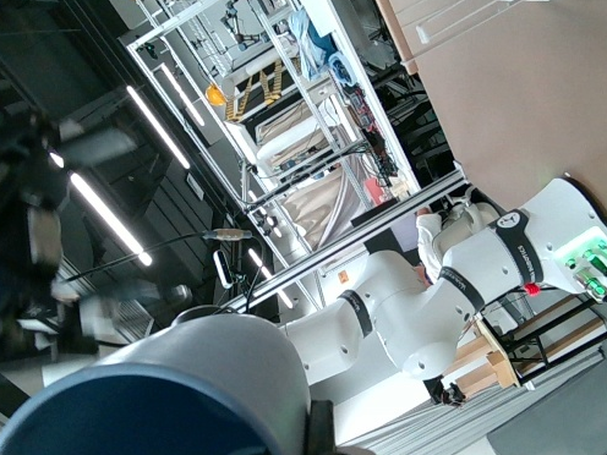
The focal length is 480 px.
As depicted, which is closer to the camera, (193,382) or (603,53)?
(193,382)

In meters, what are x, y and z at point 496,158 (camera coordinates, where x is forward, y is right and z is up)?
(1.081, 0.449, 0.161)

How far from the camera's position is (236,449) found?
185 mm

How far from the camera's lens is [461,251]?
77.5 cm

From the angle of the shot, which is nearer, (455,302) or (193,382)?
(193,382)

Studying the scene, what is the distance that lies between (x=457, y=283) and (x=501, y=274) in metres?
0.072

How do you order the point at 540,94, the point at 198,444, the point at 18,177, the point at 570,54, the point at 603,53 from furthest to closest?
the point at 540,94 > the point at 570,54 > the point at 603,53 > the point at 18,177 > the point at 198,444

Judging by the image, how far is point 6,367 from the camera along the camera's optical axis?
34.1 centimetres

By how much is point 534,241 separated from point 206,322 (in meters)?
0.699

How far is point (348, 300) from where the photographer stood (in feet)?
2.707

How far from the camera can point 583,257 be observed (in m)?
0.712

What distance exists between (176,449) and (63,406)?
5.3 cm

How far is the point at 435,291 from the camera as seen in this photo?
76.4 cm

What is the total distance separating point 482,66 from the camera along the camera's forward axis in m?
0.880

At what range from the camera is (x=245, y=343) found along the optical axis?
149 mm

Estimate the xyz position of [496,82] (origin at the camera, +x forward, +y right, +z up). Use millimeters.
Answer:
(859, 355, 267)

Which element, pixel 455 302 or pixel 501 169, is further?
pixel 501 169

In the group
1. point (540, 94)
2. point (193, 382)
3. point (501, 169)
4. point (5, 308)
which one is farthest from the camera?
point (501, 169)

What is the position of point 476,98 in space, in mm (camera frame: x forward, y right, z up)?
(1008, 373, 278)

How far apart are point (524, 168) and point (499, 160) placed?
13.7cm

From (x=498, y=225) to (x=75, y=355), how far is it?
65.4cm

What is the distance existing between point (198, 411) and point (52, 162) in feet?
0.924

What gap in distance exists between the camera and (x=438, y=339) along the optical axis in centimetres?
73.3
